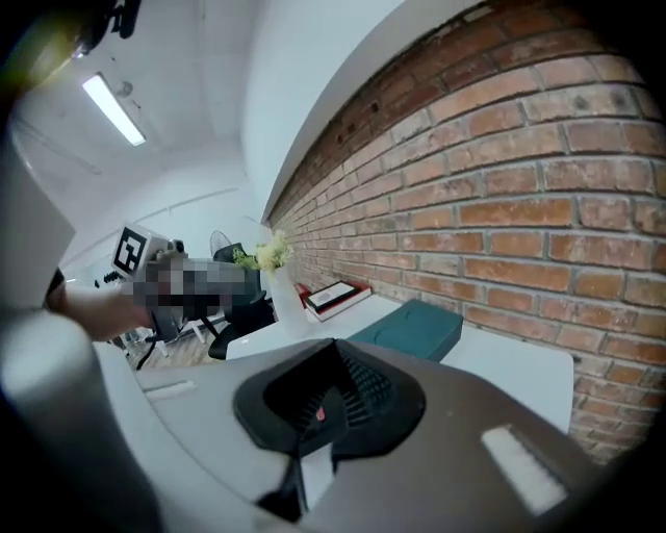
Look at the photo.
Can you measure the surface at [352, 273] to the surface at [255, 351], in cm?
About 51.6cm
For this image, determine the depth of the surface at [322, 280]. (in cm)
About 113.6cm
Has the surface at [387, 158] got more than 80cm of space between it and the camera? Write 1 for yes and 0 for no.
0
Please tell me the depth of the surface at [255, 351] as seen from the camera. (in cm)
About 44.0cm
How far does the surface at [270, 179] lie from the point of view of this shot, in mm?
About 1000mm
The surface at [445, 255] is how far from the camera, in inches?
About 13.4in
